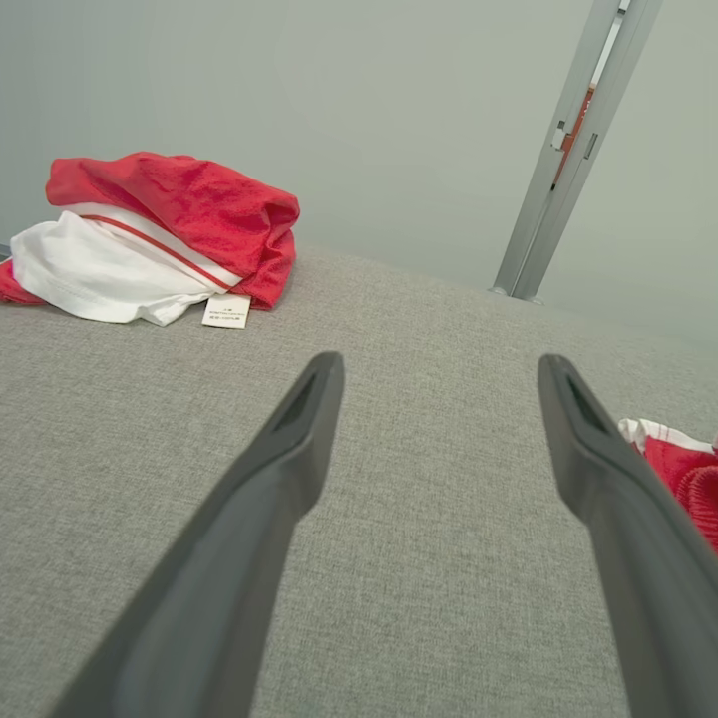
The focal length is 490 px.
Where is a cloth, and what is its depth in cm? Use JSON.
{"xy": [171, 232], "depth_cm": 31.2}
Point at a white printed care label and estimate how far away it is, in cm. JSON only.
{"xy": [228, 305], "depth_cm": 32.2}
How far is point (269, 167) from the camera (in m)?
0.719
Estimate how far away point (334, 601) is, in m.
0.190
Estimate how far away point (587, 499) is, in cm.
7.8
